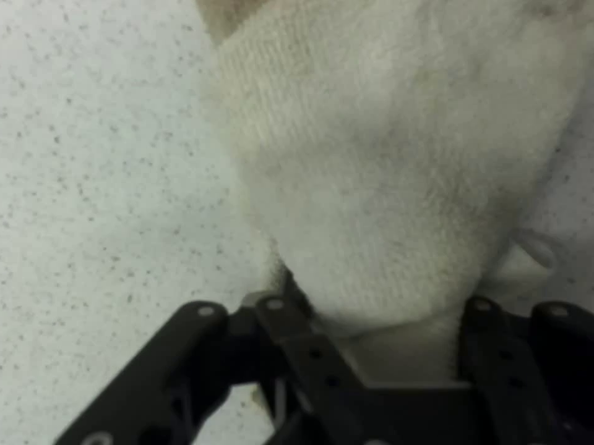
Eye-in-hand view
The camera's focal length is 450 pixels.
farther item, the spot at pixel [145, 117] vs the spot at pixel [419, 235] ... the spot at pixel [145, 117]
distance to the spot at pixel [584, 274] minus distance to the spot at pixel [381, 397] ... 8 centimetres
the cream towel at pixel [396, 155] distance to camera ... 12 centimetres
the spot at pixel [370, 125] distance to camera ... 12 centimetres
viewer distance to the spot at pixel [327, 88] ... 12 centimetres
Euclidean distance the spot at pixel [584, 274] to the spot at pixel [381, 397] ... 12 centimetres
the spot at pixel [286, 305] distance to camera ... 13 centimetres
